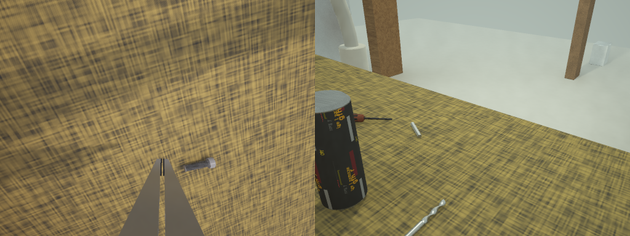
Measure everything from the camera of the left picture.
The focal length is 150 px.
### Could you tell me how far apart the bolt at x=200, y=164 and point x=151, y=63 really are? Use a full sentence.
As the crow flies, the bolt at x=200, y=164 to point x=151, y=63 is 157 mm.

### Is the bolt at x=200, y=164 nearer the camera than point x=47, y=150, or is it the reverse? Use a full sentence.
Comparing how far the bolt at x=200, y=164 and point x=47, y=150 are from the camera, the nearer is point x=47, y=150.

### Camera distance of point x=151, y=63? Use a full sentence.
Seen from the camera, point x=151, y=63 lies at a depth of 170 mm.

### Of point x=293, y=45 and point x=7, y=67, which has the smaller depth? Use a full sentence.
Of point x=293, y=45 and point x=7, y=67, the shallower in depth is point x=7, y=67.

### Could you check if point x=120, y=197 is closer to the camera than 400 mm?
Yes

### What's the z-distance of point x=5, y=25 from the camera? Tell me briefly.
Point x=5, y=25 is at a depth of 138 mm.

